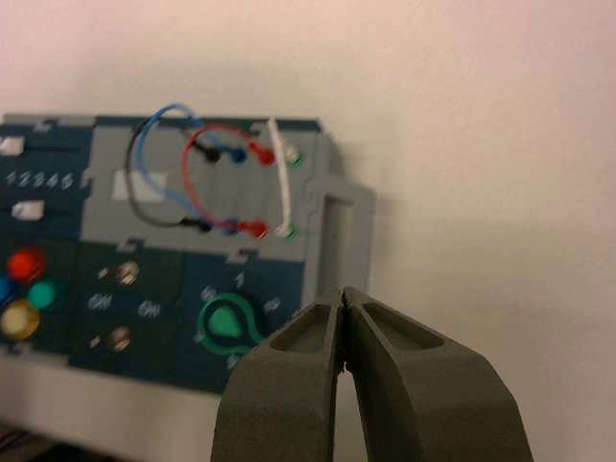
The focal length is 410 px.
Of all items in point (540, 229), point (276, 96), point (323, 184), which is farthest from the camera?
point (276, 96)

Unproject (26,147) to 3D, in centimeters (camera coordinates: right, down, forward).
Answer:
(-25.5, -7.6, 37.5)

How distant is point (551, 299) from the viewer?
344 millimetres

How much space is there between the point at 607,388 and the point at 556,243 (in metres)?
0.126

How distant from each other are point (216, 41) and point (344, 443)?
42.5cm

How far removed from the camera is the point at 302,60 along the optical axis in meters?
0.413

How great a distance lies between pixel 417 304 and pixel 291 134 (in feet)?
0.619

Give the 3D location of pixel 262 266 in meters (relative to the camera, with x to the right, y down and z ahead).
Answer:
(-0.035, 0.027, 0.317)

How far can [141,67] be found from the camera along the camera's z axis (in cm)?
45.7

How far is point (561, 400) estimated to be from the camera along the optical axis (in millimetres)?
337

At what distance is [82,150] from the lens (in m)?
0.362

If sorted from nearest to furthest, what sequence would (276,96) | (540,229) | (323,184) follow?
(323,184), (540,229), (276,96)

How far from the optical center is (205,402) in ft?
1.356

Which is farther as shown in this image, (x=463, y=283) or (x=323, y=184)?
(x=463, y=283)

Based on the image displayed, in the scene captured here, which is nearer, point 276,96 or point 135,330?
point 135,330

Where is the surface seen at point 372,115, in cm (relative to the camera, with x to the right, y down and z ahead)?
(6.3, -11.1, 39.2)

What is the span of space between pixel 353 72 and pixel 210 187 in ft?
0.607

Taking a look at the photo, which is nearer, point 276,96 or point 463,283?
point 463,283

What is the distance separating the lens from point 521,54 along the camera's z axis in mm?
363

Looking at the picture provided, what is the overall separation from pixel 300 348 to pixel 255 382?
0.017 meters

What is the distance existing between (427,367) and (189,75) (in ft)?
1.439

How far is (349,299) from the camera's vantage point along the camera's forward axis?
0.419 feet

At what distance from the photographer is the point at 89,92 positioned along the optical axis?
47.2cm
